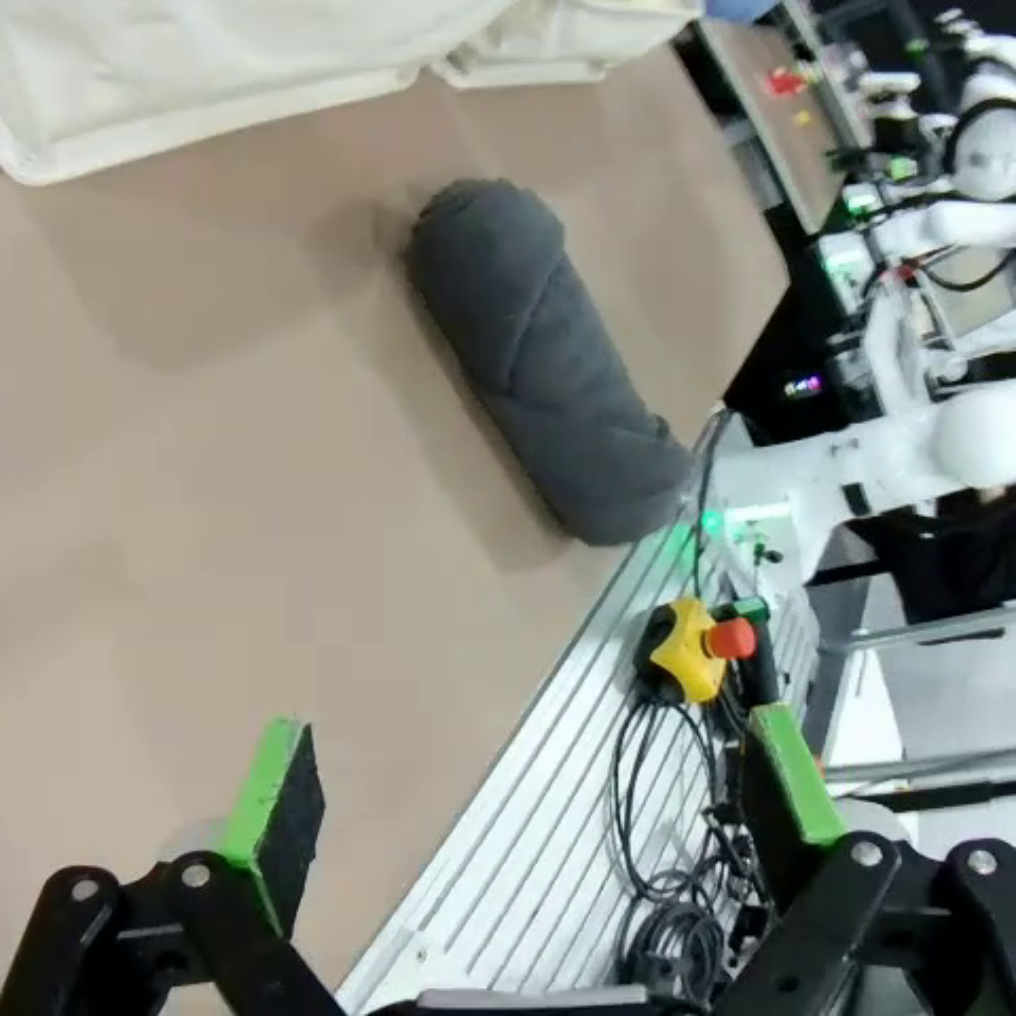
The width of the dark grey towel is 7 cm.
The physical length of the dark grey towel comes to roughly 21 cm.
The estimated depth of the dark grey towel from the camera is 35 cm.
